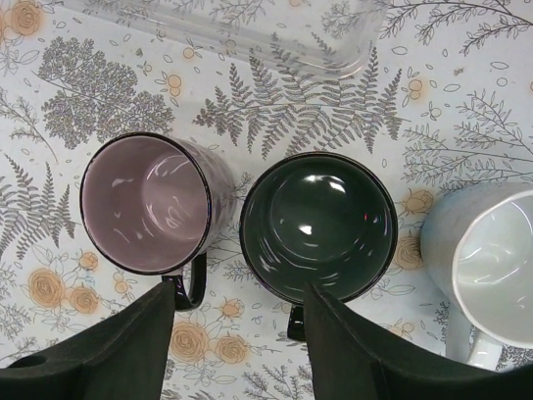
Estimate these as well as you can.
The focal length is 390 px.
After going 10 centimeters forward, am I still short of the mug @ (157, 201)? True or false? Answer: True.
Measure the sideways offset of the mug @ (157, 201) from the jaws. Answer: Left: 7.0 centimeters.
